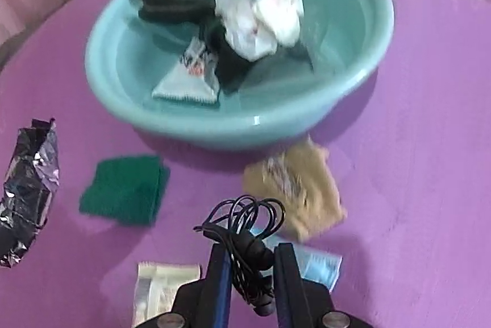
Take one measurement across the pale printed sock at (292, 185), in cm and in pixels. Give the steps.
True size: about 6.6 cm
Opposite edges: (278, 155), (316, 234)
Size in pixels = sqrt((316 - 278)^2 + (234 - 155)^2) = 88 px
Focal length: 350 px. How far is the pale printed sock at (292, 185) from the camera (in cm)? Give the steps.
Distance from the camera = focal length * true size / size in pixels = 350 * 6.6 / 88 = 26.2 cm
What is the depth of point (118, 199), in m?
0.29
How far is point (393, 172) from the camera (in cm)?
27.7
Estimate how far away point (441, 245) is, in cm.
23.8
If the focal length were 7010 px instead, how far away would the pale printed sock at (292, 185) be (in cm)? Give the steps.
Distance from the camera = focal length * true size / size in pixels = 7010 * 6.6 / 88 = 525.8 cm
